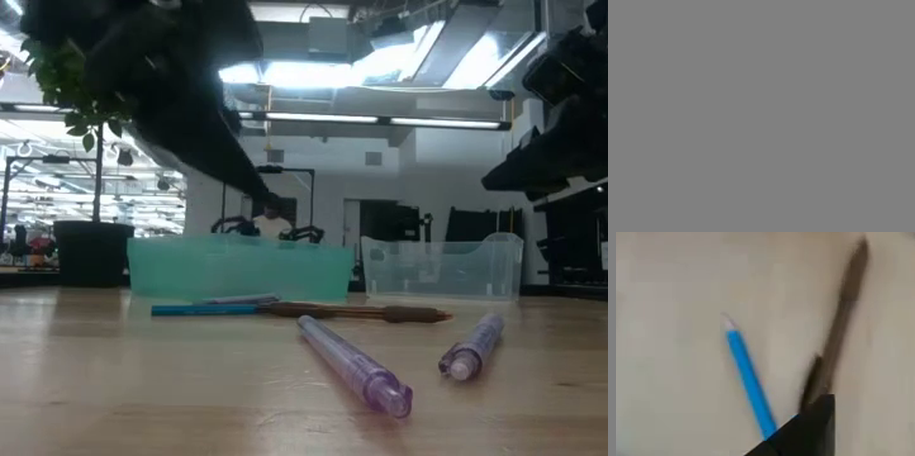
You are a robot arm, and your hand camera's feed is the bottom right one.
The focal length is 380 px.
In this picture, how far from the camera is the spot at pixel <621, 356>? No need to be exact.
About 24cm.
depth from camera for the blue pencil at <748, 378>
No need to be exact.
About 21cm.
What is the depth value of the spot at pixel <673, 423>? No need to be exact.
About 21cm.
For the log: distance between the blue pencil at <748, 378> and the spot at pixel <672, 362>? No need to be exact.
About 5cm.
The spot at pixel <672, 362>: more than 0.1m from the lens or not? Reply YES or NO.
YES.
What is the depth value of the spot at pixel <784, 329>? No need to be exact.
About 22cm.
